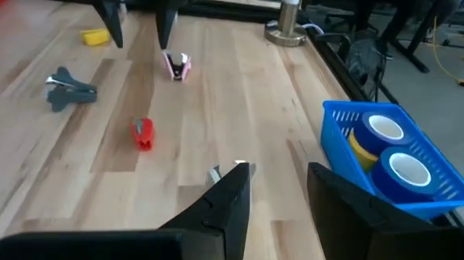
### Left of the end effector or right of it, where's the yellow tape roll seen at [364, 153]?
Right.

### How far past the fingertips, in the pointing direction, is the yellow tape roll seen at [364, 153], in centimeters? Roughly is fine. Don't use digits.
Nineteen centimetres.

